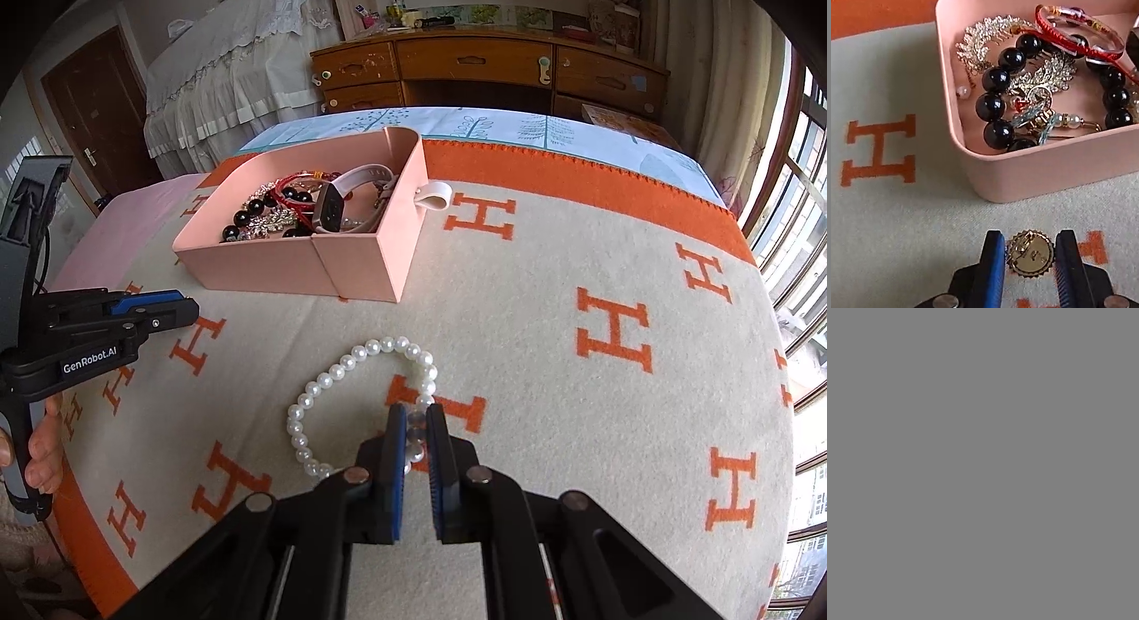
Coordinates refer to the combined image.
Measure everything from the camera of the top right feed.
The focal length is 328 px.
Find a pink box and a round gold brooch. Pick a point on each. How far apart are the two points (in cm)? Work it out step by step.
Pink box: at (1132, 166), depth ~ 15.3 cm
Round gold brooch: at (1031, 255), depth ~ 11.9 cm
Gap in the image plane ~ 6.0 cm
Depth gap = 15.3 - 11.9 = 3.4 cm
Straight-line distance = sqrt(gap in the image plane**2 + depth gap**2) = sqrt(6.0**2 + 3.4**2) = 6.9 cm
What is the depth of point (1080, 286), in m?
0.084
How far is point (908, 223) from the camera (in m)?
0.151
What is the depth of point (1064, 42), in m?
0.167
